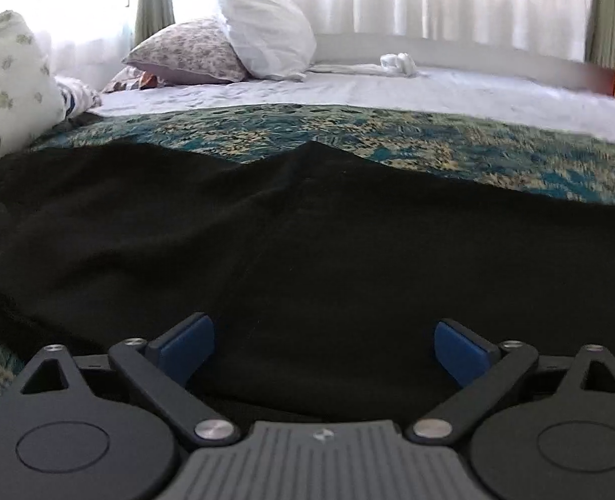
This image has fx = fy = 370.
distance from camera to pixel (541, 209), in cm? Approx. 22.7 cm
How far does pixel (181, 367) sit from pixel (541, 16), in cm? Approx. 191.7 cm
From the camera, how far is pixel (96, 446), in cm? Approx. 4.9 cm
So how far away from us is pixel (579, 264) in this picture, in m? Approx. 0.186 m
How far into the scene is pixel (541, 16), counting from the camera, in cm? Approx. 122.5 cm
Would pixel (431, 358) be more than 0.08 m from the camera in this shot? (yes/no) Yes
